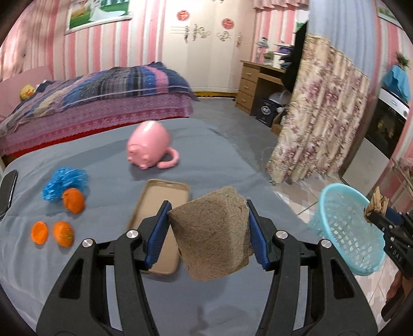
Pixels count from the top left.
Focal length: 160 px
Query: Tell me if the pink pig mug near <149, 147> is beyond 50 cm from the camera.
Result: no
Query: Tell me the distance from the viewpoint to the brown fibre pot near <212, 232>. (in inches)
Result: roughly 3.7 in
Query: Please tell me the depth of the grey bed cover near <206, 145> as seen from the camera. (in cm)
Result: roughly 37.4 cm
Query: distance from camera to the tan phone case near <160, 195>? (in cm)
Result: roughly 24.3 cm
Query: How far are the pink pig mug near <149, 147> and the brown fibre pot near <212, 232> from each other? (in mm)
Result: roughly 217 mm
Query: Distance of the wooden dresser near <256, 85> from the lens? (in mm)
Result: roughly 1813 mm
